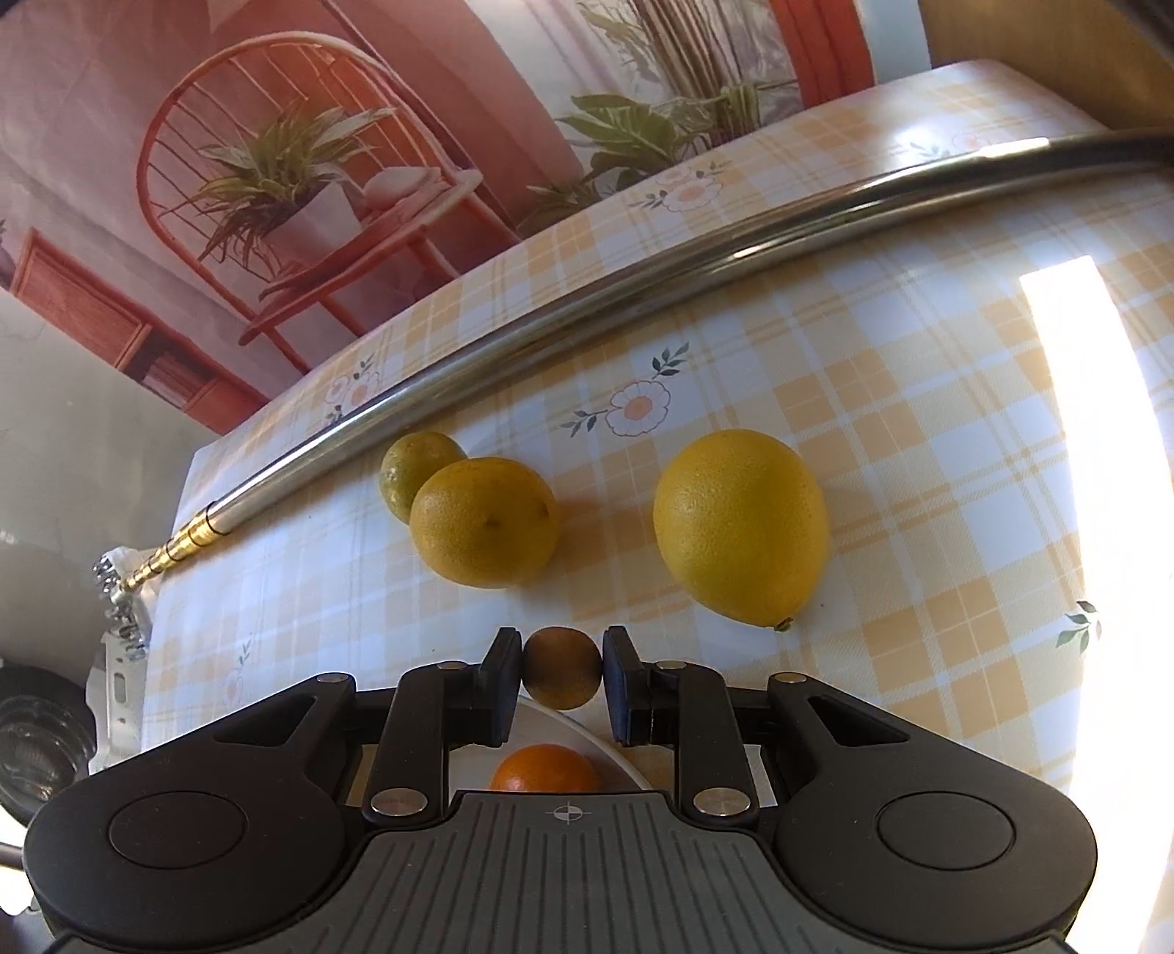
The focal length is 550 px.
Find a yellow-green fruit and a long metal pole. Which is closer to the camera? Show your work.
Yellow-green fruit: at (739, 514), depth ≈ 14.6 cm
Long metal pole: at (748, 246), depth ≈ 22.4 cm
Comparison: 14.6 < 22.4
Answer: yellow-green fruit
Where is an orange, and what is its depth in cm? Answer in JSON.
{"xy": [544, 766], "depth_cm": 16.0}
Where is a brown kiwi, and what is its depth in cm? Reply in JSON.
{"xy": [560, 657], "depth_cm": 11.9}
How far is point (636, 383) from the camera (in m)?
0.250
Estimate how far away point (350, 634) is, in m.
0.278
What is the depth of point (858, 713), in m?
0.071
